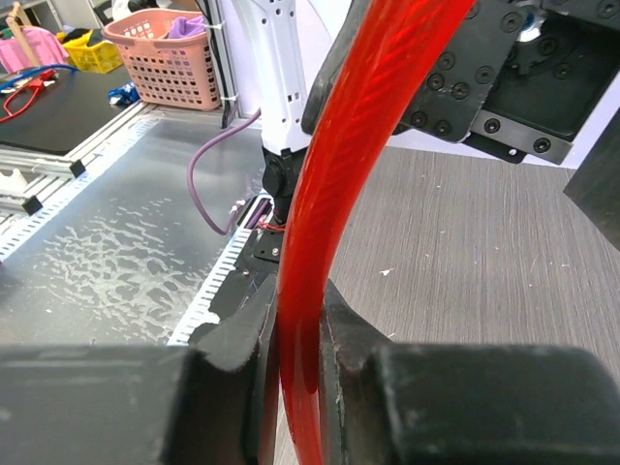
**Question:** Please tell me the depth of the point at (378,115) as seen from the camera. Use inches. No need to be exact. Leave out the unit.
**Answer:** 3

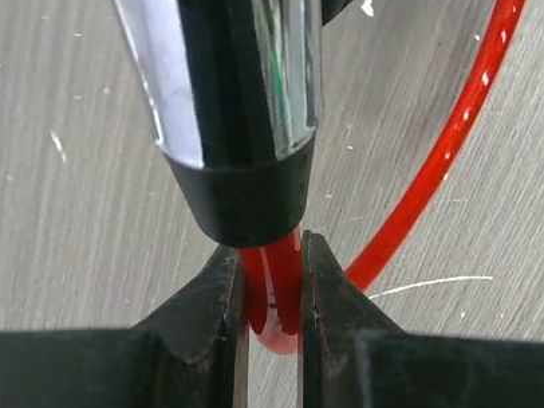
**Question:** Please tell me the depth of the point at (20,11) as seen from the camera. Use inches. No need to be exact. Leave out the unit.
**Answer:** 14

